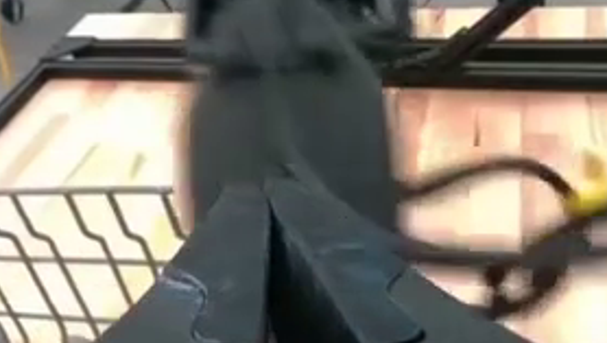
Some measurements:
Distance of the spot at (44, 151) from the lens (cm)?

78.4 cm.

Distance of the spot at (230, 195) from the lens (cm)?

9.8 cm.

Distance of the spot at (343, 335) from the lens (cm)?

6.9 cm.

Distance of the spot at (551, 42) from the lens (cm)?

80.1 cm.

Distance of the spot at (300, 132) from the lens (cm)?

18.8 cm.

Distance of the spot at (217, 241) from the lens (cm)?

8.3 cm.

